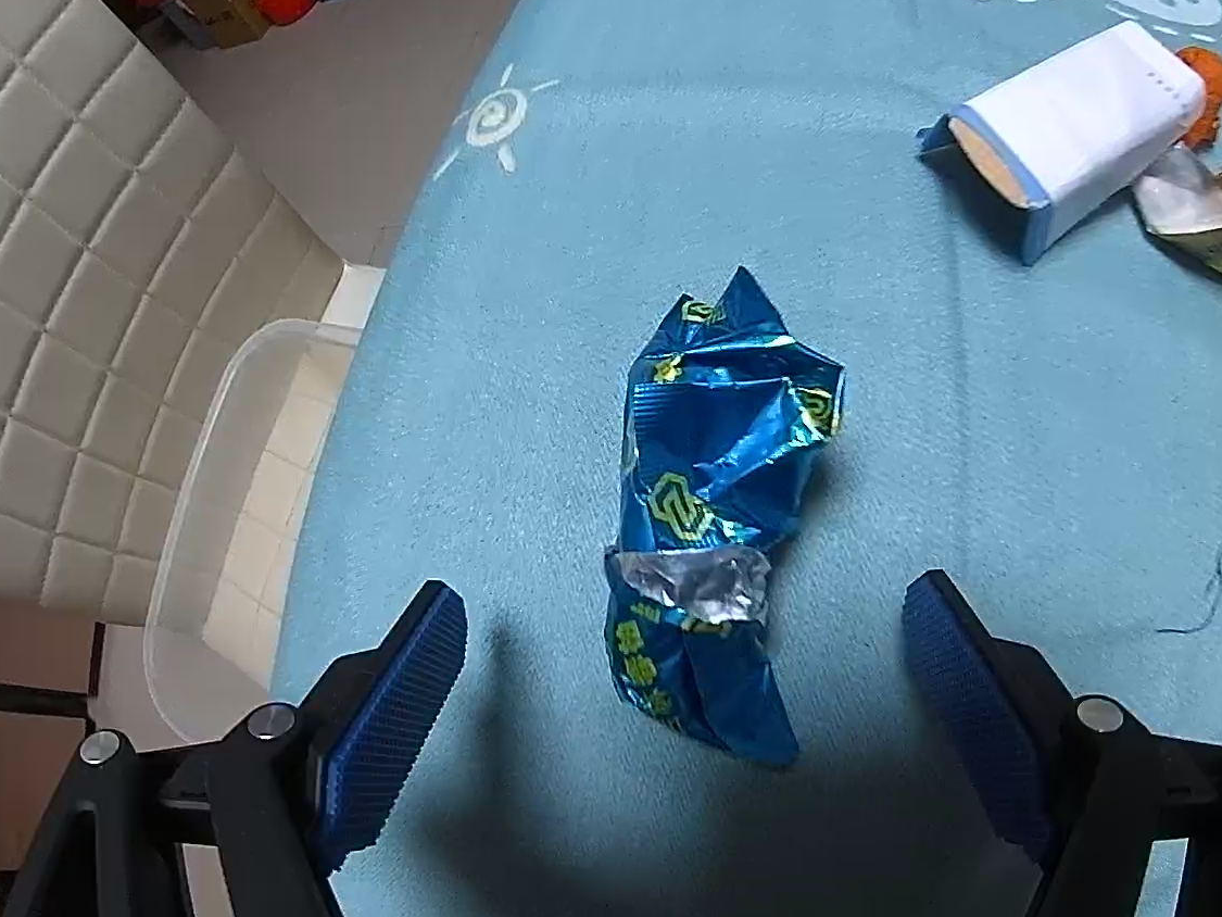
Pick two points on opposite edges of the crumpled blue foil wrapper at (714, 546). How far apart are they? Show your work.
Real size ≈ 8.7 cm
Opposite edges: (691, 738), (749, 273)
Apparent size = sqrt((749 - 691)^2 + (738 - 273)^2) = 469 px
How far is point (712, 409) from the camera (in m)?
0.108
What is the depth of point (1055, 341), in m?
0.140
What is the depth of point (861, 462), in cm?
13.7
